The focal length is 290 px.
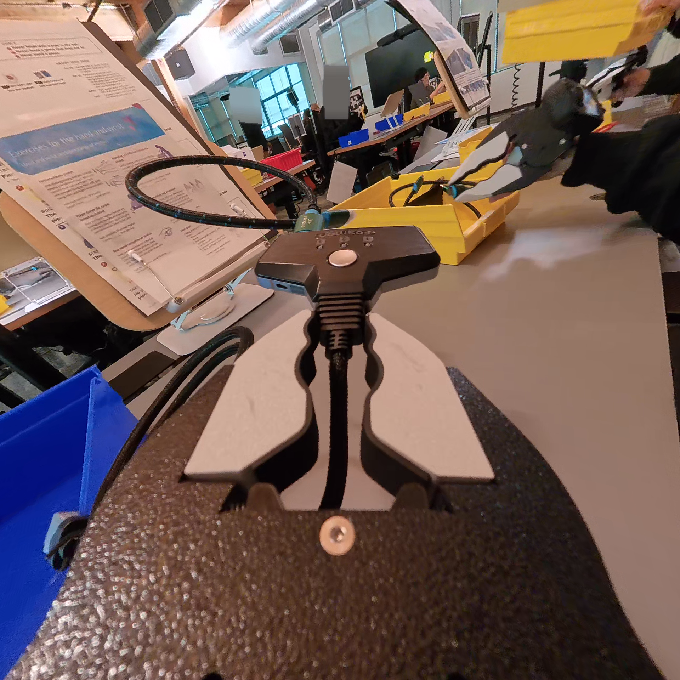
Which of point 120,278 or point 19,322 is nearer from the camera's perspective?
point 120,278

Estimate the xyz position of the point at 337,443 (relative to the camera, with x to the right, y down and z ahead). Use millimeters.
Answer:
(-1, 40, 110)

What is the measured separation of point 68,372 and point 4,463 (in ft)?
8.111

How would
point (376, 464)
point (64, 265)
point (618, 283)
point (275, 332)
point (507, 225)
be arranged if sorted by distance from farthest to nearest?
point (507, 225) > point (64, 265) > point (618, 283) > point (275, 332) > point (376, 464)

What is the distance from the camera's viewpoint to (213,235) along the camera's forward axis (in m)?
0.481

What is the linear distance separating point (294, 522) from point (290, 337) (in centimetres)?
6.6

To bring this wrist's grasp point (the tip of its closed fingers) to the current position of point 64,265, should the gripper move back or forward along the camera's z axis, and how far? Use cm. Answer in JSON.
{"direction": "forward", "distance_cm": 22.0}

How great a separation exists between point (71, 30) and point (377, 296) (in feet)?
2.333

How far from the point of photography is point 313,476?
0.855 feet

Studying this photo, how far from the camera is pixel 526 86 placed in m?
4.364

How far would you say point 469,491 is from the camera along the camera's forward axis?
60 mm

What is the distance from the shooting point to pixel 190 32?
425.7cm

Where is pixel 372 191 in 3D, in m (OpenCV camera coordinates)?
(0.074, -0.344, 0.659)

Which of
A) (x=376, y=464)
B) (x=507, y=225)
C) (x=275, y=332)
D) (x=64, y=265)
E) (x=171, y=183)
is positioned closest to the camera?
(x=376, y=464)

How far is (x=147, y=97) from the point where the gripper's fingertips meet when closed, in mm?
611

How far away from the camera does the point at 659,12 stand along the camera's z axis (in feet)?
1.526

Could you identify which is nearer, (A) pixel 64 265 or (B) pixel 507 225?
(A) pixel 64 265

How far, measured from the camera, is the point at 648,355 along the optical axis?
10.15 inches

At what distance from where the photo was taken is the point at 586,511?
0.187 m

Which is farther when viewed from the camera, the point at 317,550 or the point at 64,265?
the point at 64,265

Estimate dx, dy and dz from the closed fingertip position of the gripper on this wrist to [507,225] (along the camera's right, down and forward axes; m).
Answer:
(0.317, -0.207, 0.397)

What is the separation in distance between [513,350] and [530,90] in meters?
6.135

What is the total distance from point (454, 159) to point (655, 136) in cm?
90.6

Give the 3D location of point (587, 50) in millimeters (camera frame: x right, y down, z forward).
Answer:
(466, -545, 537)

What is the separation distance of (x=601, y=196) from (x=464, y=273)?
32.6 centimetres

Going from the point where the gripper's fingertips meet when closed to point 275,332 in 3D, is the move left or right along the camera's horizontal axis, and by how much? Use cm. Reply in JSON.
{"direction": "left", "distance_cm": 2.5}

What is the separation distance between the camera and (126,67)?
0.477 meters
